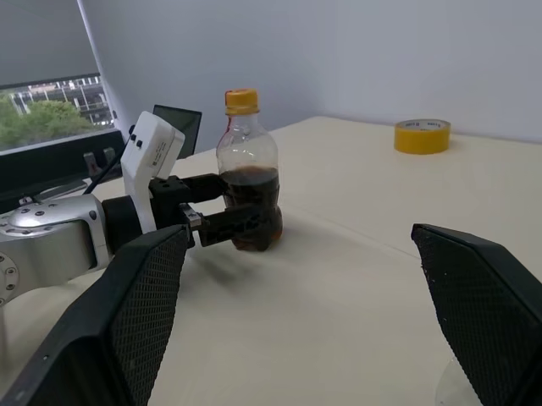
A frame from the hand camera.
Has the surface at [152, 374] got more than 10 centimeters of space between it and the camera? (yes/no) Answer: no
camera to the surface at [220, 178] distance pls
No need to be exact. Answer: around 33 centimeters
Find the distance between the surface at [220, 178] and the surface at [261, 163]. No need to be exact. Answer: around 4 centimeters
